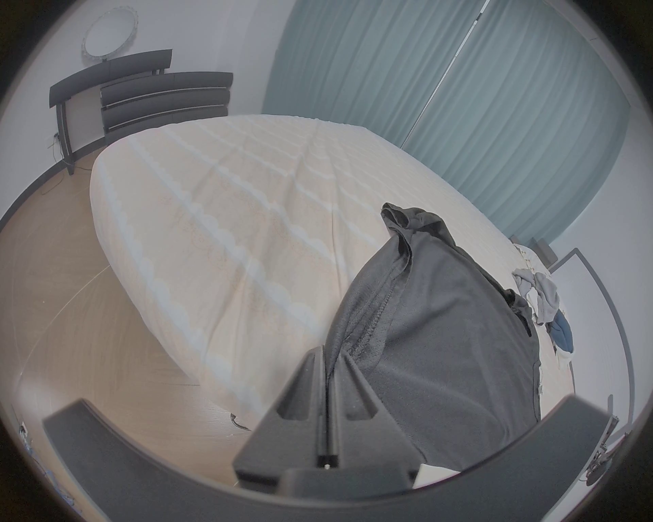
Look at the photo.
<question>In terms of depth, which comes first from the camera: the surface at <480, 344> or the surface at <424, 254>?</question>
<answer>the surface at <480, 344></answer>
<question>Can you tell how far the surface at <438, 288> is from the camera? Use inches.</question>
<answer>approximately 8.2 in</answer>
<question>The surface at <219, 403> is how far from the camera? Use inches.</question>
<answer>approximately 3.6 in</answer>
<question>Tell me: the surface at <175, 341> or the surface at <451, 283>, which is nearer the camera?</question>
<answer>the surface at <175, 341></answer>
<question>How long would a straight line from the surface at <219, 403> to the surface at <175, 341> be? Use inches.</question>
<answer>approximately 2.2 in</answer>
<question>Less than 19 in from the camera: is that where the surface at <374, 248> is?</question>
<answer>yes</answer>
